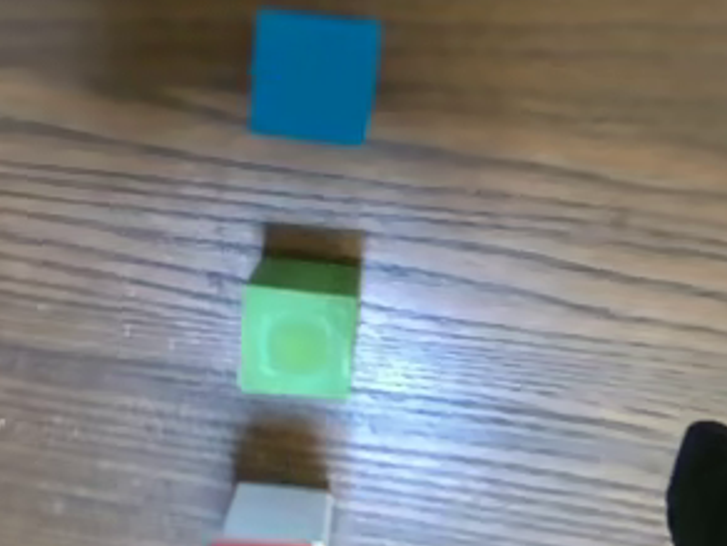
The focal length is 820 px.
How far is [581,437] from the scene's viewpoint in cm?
22.0

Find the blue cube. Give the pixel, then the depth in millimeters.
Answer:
(312,73), 173 millimeters

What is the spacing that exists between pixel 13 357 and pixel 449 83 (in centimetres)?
13.7

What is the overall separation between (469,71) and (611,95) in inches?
1.33

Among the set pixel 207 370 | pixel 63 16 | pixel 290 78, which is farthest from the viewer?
pixel 207 370

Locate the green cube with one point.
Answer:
(300,335)

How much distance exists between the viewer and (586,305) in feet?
0.692

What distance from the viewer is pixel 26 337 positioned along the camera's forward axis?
21.5 cm

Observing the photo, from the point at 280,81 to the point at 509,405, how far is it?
103mm

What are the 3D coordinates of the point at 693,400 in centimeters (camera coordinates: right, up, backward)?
(8.2, -3.1, -21.7)

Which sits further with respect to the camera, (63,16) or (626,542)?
(626,542)

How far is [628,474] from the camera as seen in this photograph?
22.3 cm

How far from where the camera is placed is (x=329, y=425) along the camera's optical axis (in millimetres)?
221

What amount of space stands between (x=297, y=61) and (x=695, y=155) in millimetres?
99

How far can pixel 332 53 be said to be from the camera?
0.172 metres

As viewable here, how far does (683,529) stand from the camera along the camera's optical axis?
102 mm

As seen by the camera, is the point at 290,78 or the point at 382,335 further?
the point at 382,335

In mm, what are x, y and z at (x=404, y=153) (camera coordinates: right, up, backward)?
(10, 30, -202)

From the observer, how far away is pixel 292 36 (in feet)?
0.562
